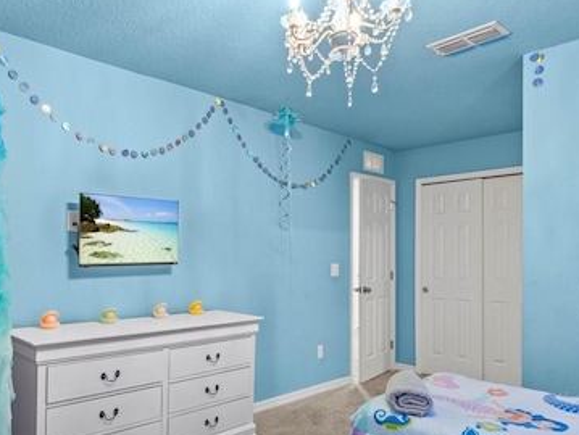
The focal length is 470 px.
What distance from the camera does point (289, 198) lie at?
4.23 metres

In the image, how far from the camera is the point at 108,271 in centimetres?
281

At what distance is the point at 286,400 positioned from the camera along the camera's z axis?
3.96 m

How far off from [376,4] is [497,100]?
1.94 m

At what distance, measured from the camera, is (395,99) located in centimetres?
391

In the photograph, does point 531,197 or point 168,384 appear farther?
point 531,197

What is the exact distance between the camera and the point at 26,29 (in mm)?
2432

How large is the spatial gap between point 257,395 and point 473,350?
245 cm

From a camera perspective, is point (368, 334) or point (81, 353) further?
point (368, 334)

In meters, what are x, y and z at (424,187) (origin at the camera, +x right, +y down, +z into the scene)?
(1.40, -0.29, 5.49)

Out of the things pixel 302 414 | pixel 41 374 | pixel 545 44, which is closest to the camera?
pixel 41 374

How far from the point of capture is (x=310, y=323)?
14.2 feet

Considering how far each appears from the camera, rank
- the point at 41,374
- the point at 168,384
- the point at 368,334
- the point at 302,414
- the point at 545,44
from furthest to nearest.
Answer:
the point at 368,334 > the point at 302,414 > the point at 545,44 > the point at 168,384 > the point at 41,374

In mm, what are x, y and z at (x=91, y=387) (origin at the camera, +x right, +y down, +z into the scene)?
(-1017, 875, 2187)

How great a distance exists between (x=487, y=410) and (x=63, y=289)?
228 centimetres

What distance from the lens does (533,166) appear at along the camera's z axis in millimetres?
3211

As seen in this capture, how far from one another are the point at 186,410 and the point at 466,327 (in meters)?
3.39

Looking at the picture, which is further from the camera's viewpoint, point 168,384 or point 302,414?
point 302,414

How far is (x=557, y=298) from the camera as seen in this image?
10.0 feet

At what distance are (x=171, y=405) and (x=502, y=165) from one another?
3.96 meters

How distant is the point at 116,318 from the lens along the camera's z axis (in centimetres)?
273

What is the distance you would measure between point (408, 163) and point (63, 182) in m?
3.98

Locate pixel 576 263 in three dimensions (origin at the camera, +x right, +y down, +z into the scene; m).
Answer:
(1.60, 0.29, 3.02)
